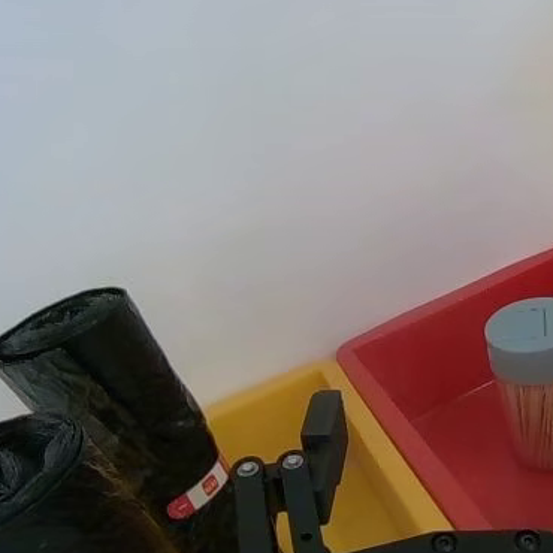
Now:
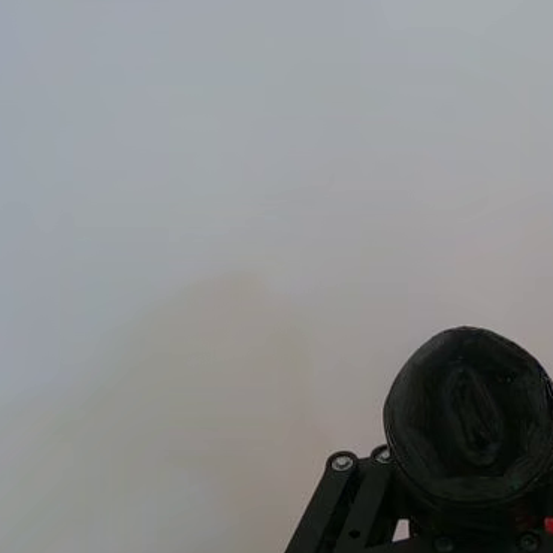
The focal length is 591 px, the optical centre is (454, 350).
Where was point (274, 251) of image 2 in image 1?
out of view
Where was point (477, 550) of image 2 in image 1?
on the gripper
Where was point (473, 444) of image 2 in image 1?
moved
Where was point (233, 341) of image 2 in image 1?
[87, 24]
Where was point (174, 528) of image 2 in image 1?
[67, 231]
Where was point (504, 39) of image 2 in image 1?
out of view
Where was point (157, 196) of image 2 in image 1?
out of view
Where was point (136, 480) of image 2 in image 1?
[15, 174]
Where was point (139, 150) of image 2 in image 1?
out of view
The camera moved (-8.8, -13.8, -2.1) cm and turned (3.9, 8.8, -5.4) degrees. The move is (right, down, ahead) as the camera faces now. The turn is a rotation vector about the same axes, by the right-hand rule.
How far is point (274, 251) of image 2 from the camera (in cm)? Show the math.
Same point in image 1: out of view, so can't triangulate
Depth ≈ 25.9 cm
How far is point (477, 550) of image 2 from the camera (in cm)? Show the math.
Same point in image 1: it moves with the camera, so can't triangulate
Depth ≈ 12.1 cm
